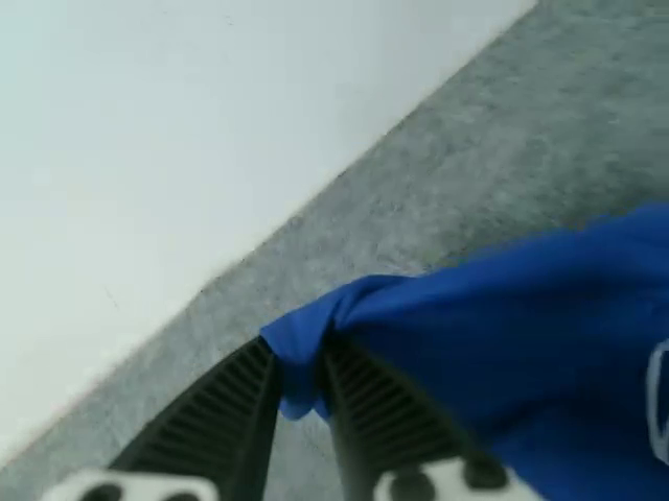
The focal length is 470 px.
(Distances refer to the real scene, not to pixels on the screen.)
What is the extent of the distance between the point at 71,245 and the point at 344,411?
0.274m

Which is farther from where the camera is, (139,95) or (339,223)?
(339,223)

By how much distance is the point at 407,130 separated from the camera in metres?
0.338

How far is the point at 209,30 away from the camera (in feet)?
0.841

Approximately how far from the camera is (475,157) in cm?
29.5

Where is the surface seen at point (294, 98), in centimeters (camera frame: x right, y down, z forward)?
(-2.5, -9.8, 30.3)

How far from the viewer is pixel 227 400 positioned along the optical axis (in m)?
0.098

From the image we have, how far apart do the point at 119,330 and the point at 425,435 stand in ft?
1.122

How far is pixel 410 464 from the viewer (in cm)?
8.0

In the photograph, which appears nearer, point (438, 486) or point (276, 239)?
point (438, 486)

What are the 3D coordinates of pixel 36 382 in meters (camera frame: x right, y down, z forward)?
(-0.232, 0.103, 0.371)

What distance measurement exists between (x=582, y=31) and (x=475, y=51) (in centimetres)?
6.7

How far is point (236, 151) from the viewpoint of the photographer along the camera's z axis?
31.2 centimetres

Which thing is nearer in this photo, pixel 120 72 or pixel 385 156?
pixel 120 72

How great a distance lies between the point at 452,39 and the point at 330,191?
0.132 meters

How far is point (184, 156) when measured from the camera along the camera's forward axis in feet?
0.980

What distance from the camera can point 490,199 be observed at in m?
0.276
